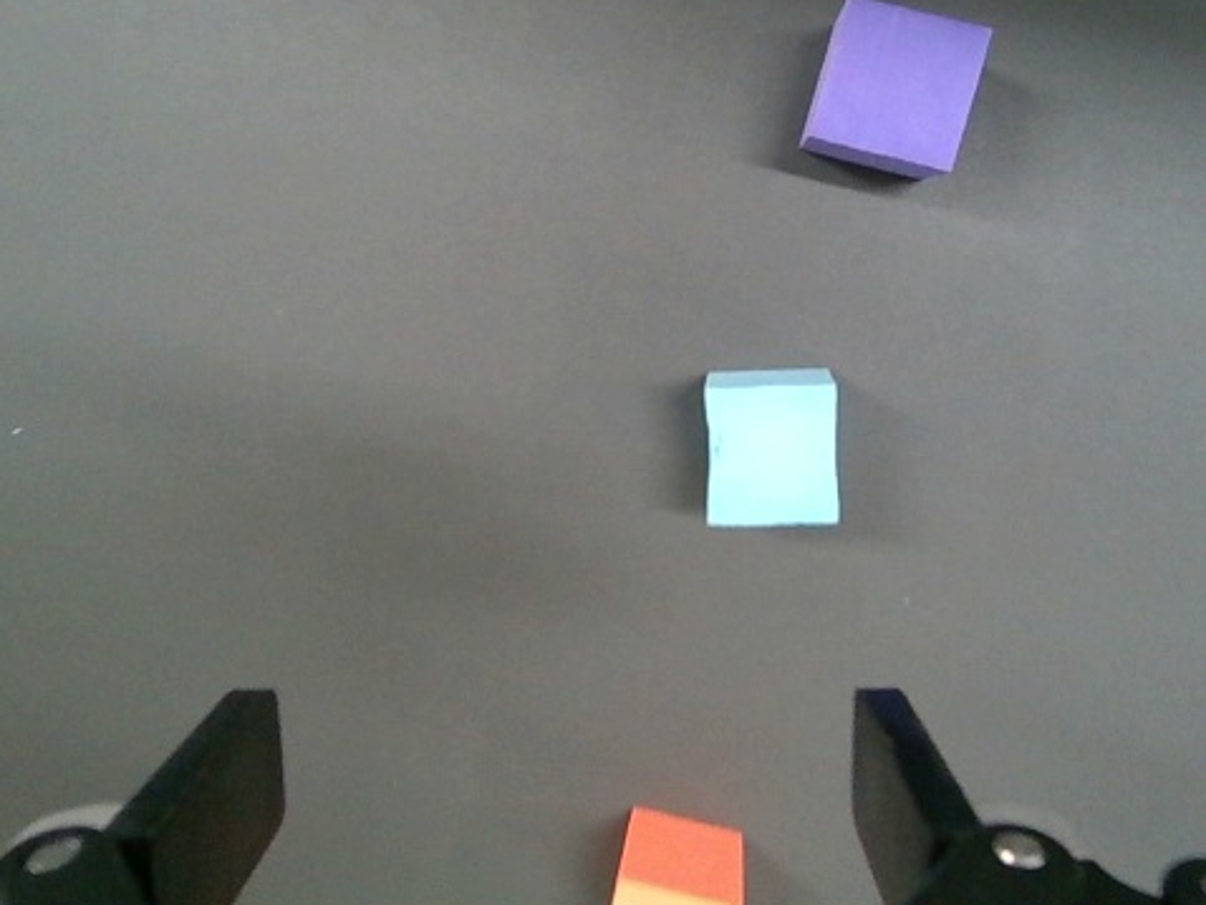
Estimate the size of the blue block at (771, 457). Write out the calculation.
True span ≈ 7.4 cm
Endpoints: (770, 372), (773, 526)
Span in pixels = sqrt((773 - 770)^2 + (526 - 372)^2) = 154 px
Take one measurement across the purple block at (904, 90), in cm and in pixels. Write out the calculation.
True span ≈ 6.0 cm
Endpoints: (824, 70), (968, 107)
Span in pixels = sqrt((968 - 824)^2 + (107 - 70)^2) = 149 px
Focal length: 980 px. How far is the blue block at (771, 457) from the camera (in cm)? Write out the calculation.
Depth = focal length * true span / span in pixels = 980 * 7.4 / 154 = 47.1 cm
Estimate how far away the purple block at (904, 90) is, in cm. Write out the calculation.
Depth = focal length * true span / span in pixels = 980 * 6.0 / 149 = 39.5 cm
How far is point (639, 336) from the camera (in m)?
0.486
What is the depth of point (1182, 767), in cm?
48.3
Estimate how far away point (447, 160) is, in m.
0.486
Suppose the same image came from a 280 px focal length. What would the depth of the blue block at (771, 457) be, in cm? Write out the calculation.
Depth = focal length * true span / span in pixels = 280 * 7.4 / 154 = 13.5 cm
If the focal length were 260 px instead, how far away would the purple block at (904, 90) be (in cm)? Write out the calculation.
Depth = focal length * true span / span in pixels = 260 * 6.0 / 149 = 10.5 cm
